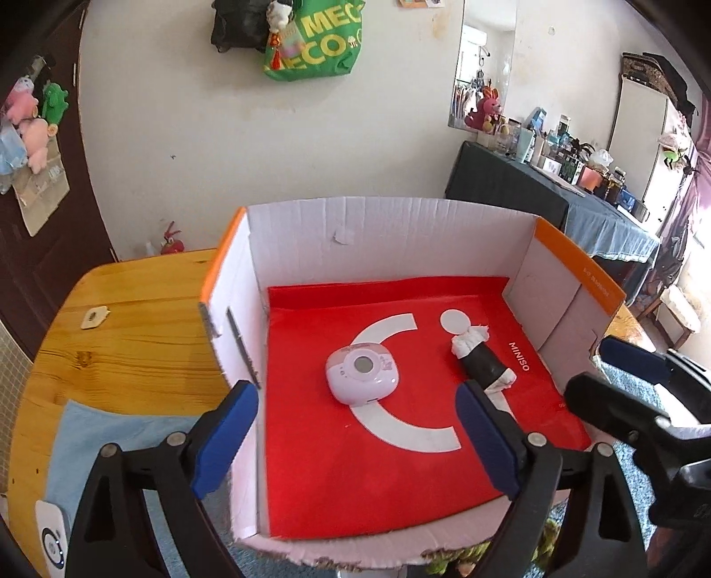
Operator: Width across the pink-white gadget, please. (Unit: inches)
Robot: about 2.0in
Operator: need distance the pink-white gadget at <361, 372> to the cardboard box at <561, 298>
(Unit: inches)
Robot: about 7.8in
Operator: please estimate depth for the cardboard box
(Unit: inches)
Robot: about 8.1in
